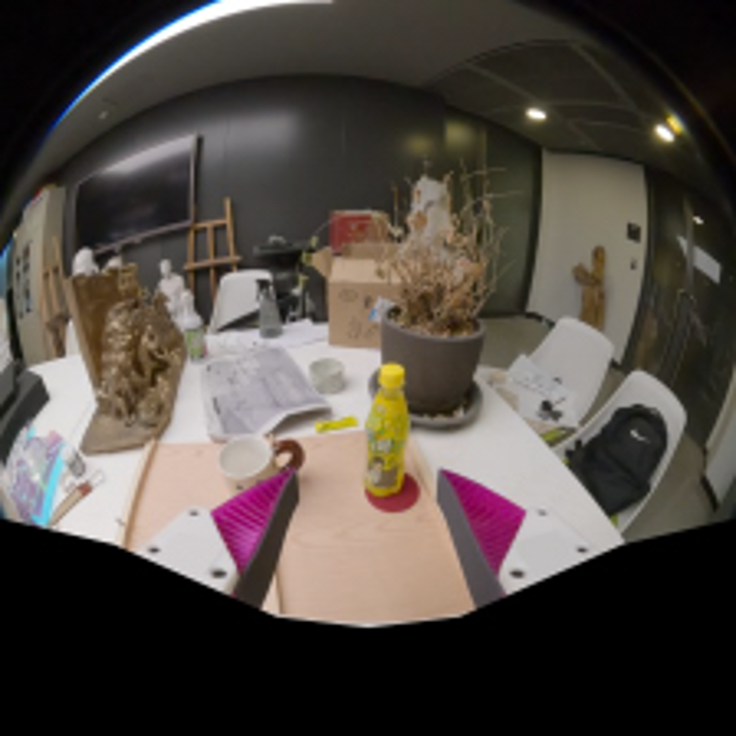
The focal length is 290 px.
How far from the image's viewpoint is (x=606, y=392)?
2193mm

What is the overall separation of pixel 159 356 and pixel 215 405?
254 millimetres

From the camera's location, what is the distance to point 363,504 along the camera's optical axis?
1.405 ft

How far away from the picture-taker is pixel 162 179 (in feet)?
4.90

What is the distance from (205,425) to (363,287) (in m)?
0.57

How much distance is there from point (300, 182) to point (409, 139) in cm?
112.7

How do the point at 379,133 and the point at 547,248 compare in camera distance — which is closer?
the point at 379,133

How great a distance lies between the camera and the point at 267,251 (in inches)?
71.47

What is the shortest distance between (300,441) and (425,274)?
41.1cm

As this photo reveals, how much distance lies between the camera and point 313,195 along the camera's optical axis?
211.7 cm

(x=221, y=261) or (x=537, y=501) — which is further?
(x=221, y=261)

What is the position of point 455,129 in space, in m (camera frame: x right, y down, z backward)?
(0.927, -2.541, -2.149)

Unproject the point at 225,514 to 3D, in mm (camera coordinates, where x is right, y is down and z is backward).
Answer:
(-61, 63, -99)

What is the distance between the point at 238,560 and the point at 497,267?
12.719 feet

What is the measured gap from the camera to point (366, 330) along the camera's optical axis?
35.12 inches

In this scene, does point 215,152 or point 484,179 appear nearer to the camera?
point 215,152

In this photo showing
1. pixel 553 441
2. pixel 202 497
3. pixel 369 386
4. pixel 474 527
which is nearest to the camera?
pixel 474 527

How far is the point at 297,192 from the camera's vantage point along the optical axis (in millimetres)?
2060

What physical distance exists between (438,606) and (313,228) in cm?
256.9

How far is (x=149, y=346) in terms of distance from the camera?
0.56 m

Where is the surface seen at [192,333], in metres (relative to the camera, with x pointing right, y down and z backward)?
(-0.527, -0.101, -0.740)

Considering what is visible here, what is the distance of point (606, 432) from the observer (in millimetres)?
740

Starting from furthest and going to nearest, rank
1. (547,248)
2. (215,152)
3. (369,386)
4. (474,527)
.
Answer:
(547,248), (215,152), (369,386), (474,527)
